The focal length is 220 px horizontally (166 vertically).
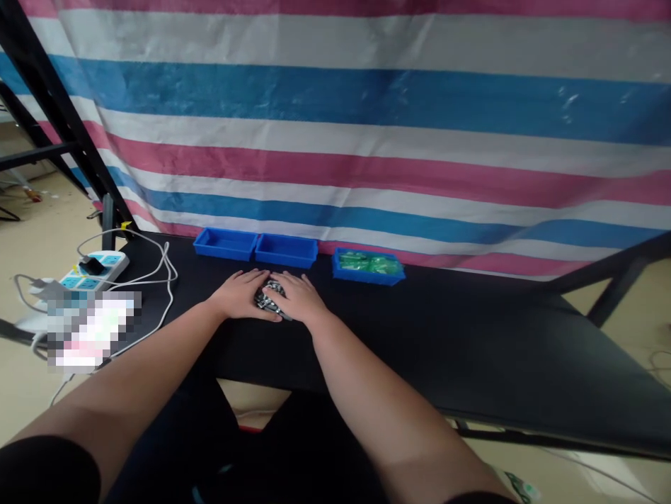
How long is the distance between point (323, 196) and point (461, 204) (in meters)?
0.251

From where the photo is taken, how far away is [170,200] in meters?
0.420

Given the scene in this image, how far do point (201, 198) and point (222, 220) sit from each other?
0.283 ft

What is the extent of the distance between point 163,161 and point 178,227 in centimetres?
25.0

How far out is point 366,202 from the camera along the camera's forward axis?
50.5 centimetres

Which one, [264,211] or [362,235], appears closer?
[264,211]

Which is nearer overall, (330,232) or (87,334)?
(87,334)

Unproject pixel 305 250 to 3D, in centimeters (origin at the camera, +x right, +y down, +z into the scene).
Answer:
(-7.2, -0.4, 55.4)

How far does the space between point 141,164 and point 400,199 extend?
52.9 centimetres

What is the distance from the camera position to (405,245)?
2.046ft

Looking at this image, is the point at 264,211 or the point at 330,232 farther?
the point at 330,232

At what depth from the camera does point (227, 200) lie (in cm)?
45.1

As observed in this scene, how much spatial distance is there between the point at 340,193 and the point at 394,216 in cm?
13.9

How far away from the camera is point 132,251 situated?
0.432m

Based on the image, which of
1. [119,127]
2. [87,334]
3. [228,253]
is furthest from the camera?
[228,253]

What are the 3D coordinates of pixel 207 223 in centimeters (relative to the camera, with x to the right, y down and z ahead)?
(-31.7, -10.0, 49.9)

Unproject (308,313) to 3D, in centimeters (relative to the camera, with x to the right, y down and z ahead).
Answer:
(-4.7, 14.3, 39.9)

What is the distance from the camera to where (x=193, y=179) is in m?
0.383

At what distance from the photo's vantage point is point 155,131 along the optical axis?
29.9 cm

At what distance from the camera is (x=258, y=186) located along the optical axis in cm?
42.8

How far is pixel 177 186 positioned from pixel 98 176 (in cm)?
17.4

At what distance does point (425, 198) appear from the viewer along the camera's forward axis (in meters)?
0.509

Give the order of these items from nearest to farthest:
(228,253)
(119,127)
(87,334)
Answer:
(87,334), (119,127), (228,253)
